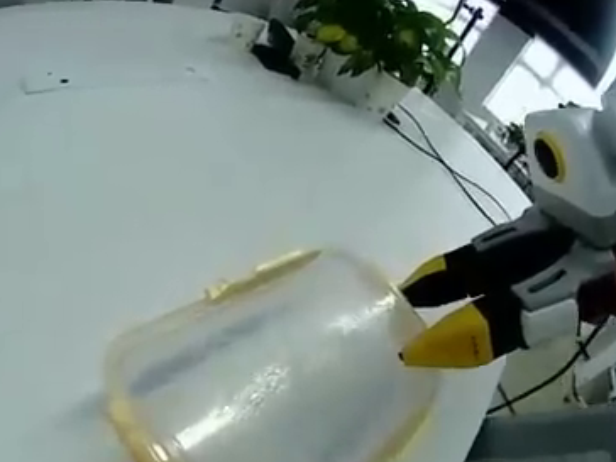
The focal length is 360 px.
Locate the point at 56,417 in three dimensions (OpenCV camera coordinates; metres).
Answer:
(-0.122, 0.088, 0.127)

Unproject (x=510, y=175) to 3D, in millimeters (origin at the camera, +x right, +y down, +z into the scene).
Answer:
(1679, -540, 2607)

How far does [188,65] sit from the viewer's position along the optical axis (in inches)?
20.40

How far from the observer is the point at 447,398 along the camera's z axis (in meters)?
0.29

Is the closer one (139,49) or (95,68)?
(95,68)

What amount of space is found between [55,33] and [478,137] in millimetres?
3060

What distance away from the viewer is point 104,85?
0.37 metres

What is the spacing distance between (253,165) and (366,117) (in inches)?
17.80

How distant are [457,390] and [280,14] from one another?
142.4 centimetres

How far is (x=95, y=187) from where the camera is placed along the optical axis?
24.7 centimetres

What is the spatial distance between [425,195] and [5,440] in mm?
621

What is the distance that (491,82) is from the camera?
436.0 centimetres

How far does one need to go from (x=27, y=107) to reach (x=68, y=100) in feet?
0.16

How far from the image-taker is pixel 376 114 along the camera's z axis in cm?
74.5

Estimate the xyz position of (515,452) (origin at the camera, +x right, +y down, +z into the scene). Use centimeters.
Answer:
(21.7, 19.0, 25.7)

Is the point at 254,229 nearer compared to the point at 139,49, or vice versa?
the point at 254,229

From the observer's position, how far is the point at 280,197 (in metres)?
0.35

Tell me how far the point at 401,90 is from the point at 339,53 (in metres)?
0.15

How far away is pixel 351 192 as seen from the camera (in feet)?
1.45

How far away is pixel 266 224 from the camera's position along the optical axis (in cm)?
31.4

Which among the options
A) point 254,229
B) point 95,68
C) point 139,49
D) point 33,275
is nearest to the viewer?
point 33,275

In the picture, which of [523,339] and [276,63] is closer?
[523,339]

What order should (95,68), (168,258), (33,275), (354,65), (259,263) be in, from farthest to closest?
(354,65), (95,68), (259,263), (168,258), (33,275)
